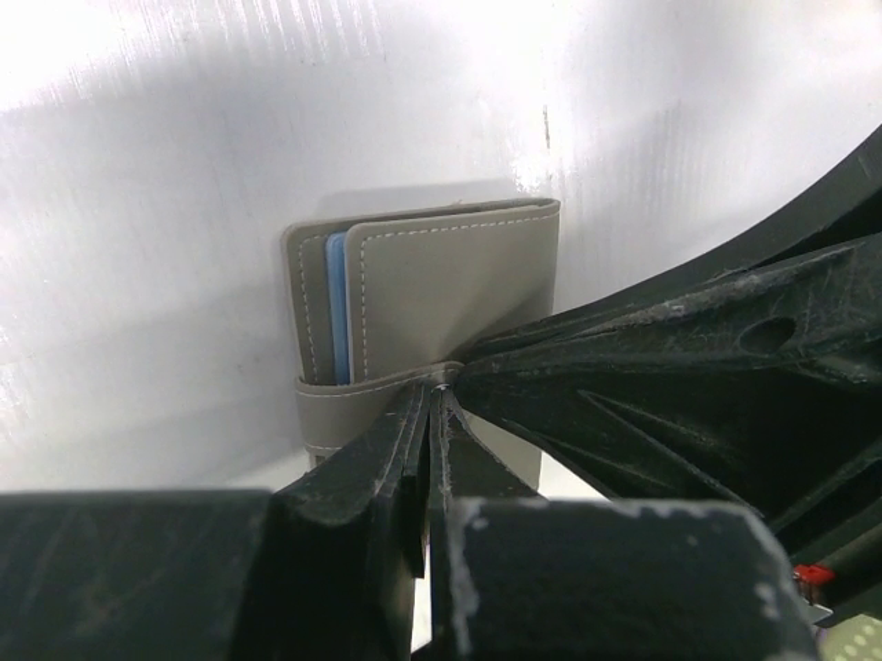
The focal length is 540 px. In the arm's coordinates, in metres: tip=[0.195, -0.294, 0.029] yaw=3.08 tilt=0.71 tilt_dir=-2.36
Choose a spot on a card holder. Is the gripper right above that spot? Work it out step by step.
Card holder: pixel (438, 278)
Where the gripper would land: (418, 383)
Offset right in the image ≈ 0.006 m
Offset up in the image ≈ 0.029 m
Image right, in the arm's axes = (cos(yaw), sin(yaw)) = (cos(3.08), sin(3.08)) = (-0.998, 0.062)
Image up, in the arm's axes = (-sin(yaw), cos(yaw)) = (-0.062, -0.998)
Move = offset right × image right + offset up × image up = 0.006 × (-0.998, 0.062) + 0.029 × (-0.062, -0.998) = (-0.008, -0.029) m
Goal = tip + move = (0.195, -0.294) + (-0.008, -0.029) = (0.187, -0.323) m
Length of the move = √((-0.008)² + (-0.029)²) = 0.030 m
Lined up (within 0.02 m)? 0.030 ≥ 0.02, so no
